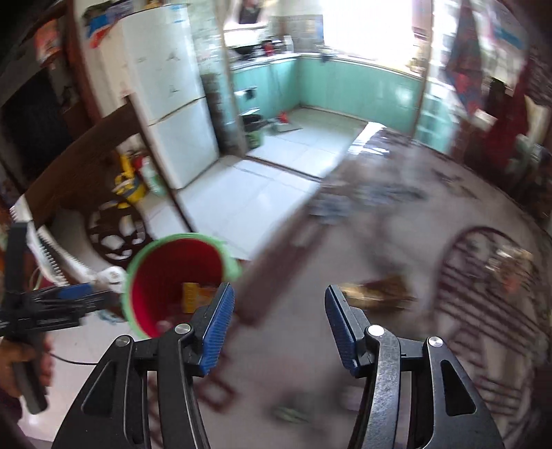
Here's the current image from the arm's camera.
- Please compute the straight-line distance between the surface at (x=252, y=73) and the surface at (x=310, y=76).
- about 90.9 centimeters
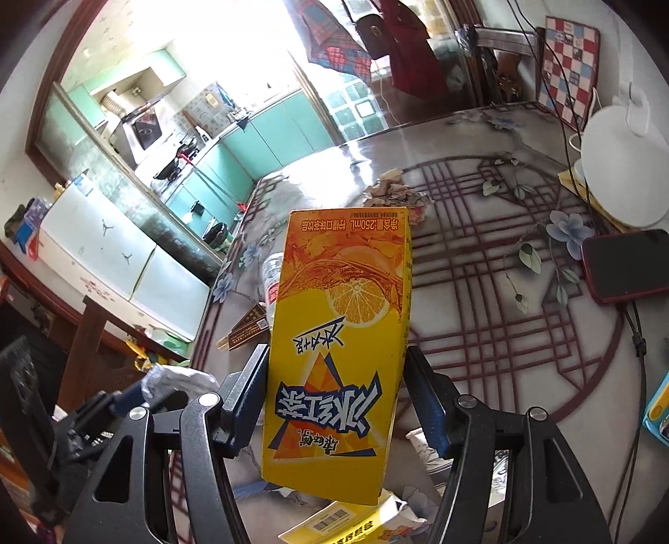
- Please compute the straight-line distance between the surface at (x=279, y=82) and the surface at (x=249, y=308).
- about 288.8 centimeters
